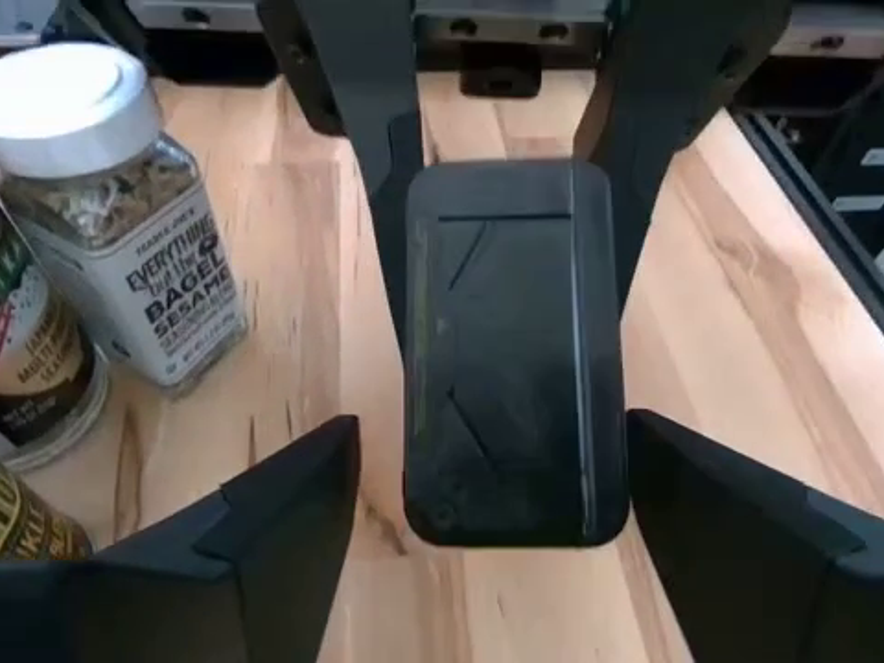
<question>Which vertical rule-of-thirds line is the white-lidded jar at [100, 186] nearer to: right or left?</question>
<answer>left</answer>
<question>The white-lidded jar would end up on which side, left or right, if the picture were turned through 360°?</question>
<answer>left</answer>
